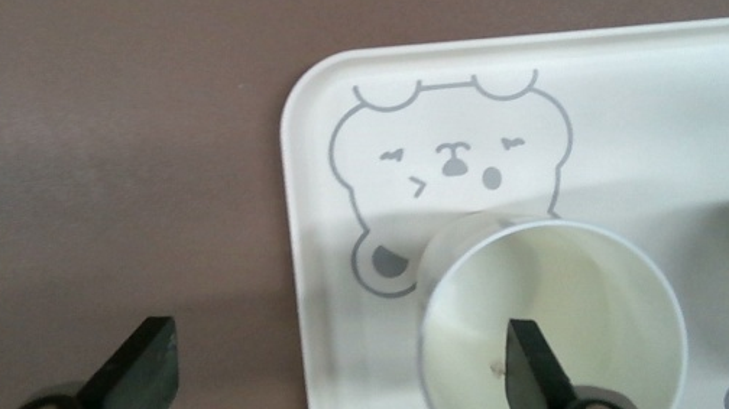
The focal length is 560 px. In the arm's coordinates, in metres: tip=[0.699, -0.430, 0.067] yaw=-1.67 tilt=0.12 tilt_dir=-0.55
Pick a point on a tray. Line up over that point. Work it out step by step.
Tray: at (676, 135)
Spot straight below the gripper: (343, 289)
Gap right in the picture ≈ 0.144 m
Gap up in the picture ≈ 0.064 m
Picture right, in the arm's axes = (cos(yaw), sin(yaw)) = (cos(-1.67), sin(-1.67)) = (-0.099, -0.995)
Picture up, in the arm's axes = (-sin(yaw), cos(yaw)) = (0.995, -0.099)
Move = gap right × picture right + gap up × picture up = 0.144 × (-0.099, -0.995) + 0.064 × (0.995, -0.099) = (0.049, -0.150) m
Goal = tip + move = (0.699, -0.430) + (0.049, -0.150) = (0.748, -0.580) m
Length of the move = √(0.049² + (-0.150)²) = 0.158 m
Lined up before moving (within 0.02 m)? 0.158 ≥ 0.02, so no
